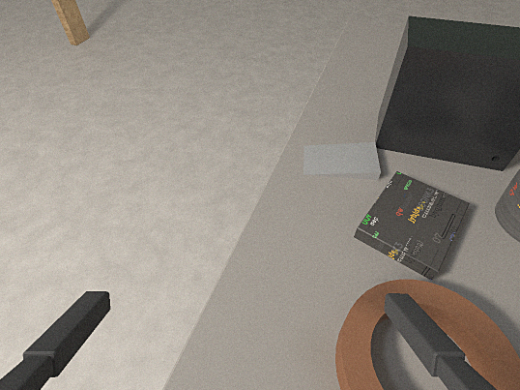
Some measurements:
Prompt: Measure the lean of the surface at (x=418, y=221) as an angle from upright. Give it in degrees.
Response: about 90 deg

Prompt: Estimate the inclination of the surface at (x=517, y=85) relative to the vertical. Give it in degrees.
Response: about 0 deg

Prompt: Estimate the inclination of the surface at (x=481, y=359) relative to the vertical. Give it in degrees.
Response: about 0 deg

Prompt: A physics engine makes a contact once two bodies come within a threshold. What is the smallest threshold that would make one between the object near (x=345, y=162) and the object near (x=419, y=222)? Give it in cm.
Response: about 1.3 cm

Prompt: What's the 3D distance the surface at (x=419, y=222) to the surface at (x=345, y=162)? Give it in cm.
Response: about 10.1 cm

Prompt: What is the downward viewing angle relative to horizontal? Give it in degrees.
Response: about 49 deg

